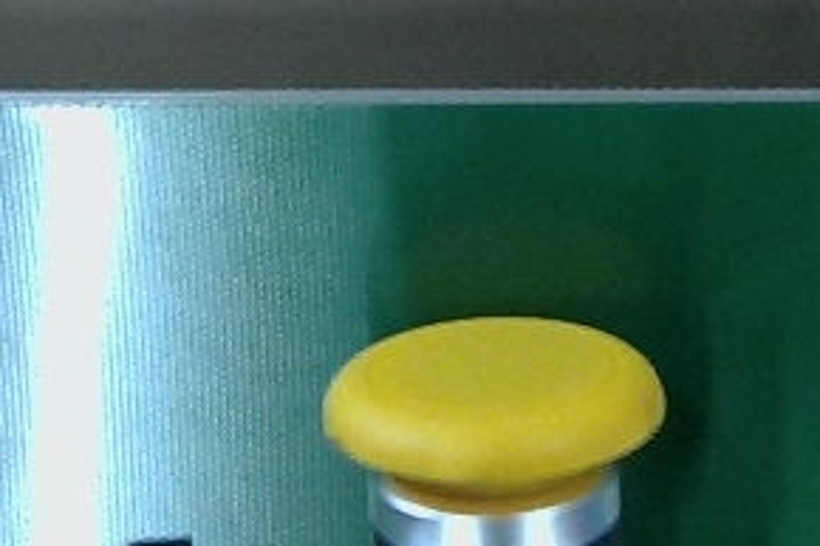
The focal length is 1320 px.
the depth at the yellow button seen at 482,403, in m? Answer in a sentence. From the viewpoint of this photo, the yellow button seen at 482,403 is 0.155 meters away.
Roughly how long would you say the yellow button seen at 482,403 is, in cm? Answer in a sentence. The longest visible dimension of the yellow button seen at 482,403 is 4.2 centimeters.
